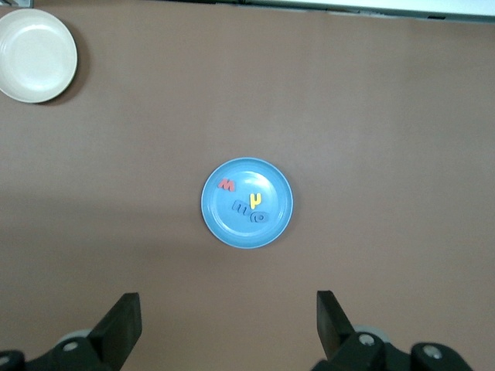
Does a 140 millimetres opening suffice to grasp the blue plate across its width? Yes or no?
no
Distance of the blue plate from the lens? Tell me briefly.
Estimated at 667 millimetres.
